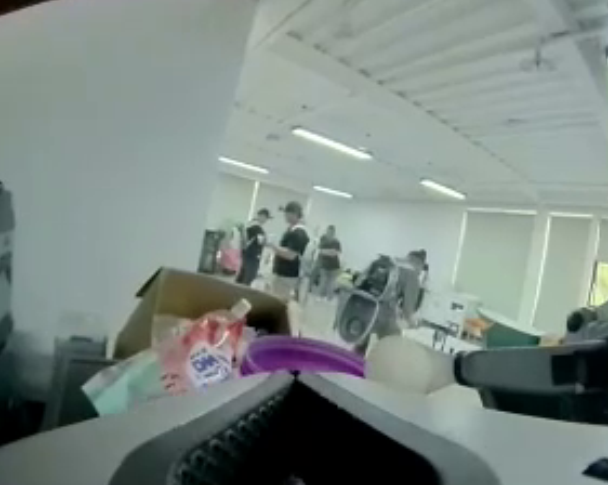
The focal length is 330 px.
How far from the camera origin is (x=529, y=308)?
16.802ft

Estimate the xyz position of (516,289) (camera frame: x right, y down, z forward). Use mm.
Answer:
(3770, 887, 5308)

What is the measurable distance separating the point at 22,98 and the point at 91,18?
1.455ft

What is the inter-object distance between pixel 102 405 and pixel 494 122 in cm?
368.7

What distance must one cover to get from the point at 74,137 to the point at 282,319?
1132 mm

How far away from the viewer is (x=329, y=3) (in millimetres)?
1765

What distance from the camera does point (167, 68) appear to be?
1278mm

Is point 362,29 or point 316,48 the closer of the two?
point 362,29

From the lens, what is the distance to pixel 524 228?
17.308ft

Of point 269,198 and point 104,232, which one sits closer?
point 104,232

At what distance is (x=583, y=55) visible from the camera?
54.58 inches

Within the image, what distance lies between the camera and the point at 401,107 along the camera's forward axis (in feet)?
9.808

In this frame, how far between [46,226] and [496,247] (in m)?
6.468

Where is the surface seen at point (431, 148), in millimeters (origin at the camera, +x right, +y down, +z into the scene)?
(1649, -1188, 3945)

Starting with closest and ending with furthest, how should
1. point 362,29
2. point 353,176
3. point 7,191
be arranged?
point 7,191 → point 362,29 → point 353,176

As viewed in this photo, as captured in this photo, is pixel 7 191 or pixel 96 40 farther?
pixel 96 40

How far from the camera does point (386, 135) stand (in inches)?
150.15

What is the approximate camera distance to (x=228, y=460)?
3.07 inches

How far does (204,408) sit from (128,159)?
4.741 feet

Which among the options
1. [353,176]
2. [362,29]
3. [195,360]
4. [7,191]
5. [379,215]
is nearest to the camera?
[195,360]

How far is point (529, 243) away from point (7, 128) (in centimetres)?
669.8

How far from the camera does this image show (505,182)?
15.397ft

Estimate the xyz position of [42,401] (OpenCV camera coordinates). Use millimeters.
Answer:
(-1182, 760, 1190)
